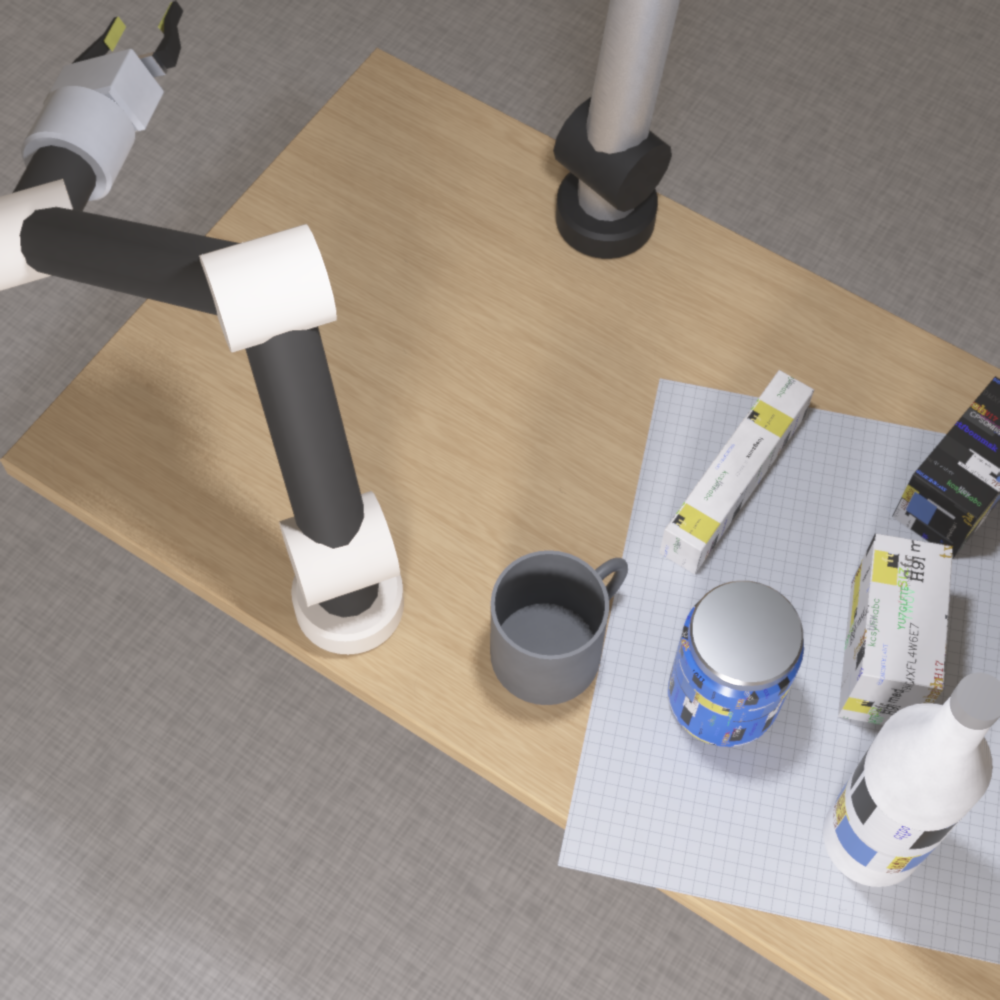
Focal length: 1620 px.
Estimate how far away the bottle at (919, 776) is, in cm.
101.1
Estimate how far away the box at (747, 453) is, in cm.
138.3
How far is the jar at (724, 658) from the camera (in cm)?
114.8
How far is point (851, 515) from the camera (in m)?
1.35
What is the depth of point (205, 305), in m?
1.08
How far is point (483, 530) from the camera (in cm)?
134.0
